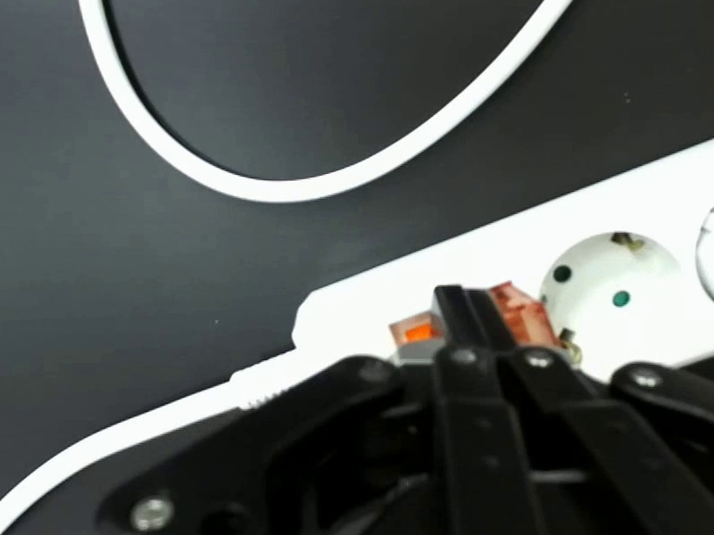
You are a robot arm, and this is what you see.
is the camera less than 40 cm away from the point at (549, 204)
a: No b: Yes
Answer:
b
between the point at (547, 208) and the point at (111, 474) which is further from camera
a: the point at (547, 208) b: the point at (111, 474)
Answer:
b
Which one is less deep in the scene, the point at (616, 486) or the point at (588, 31)?
a: the point at (588, 31) b: the point at (616, 486)
Answer:
b
How far from the camera would you say the point at (12, 222) is?
a: 10.6 cm b: 45.8 cm c: 22.1 cm d: 5.1 cm
Answer:
c
Depth to the point at (367, 162), please.
a: 20.6 cm b: 38.7 cm
Answer:
a
